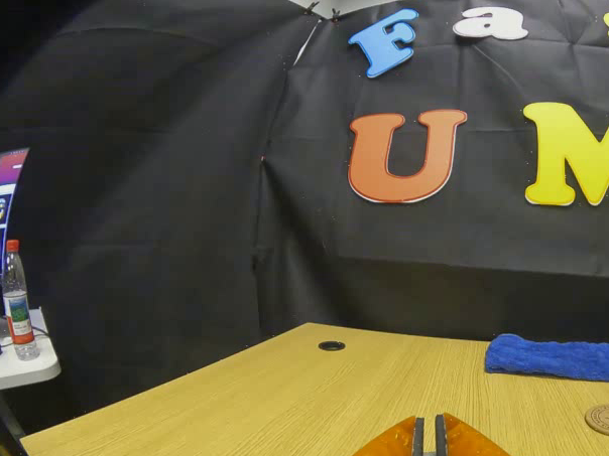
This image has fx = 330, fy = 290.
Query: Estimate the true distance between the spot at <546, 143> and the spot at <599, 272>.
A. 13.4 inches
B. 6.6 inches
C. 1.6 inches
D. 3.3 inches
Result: A.
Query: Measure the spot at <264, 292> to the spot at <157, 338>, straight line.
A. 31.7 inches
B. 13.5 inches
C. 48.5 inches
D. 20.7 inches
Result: B.
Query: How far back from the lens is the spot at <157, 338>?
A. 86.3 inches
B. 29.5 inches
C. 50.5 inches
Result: B.
